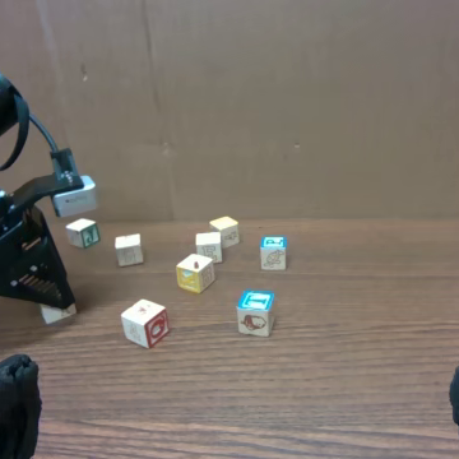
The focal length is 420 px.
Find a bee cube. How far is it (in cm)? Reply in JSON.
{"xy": [254, 314], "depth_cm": 38.4}
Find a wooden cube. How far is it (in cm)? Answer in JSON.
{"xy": [144, 318], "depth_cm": 37.8}
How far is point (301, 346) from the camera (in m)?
0.377
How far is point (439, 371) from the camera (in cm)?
33.9
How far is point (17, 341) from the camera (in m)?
0.401
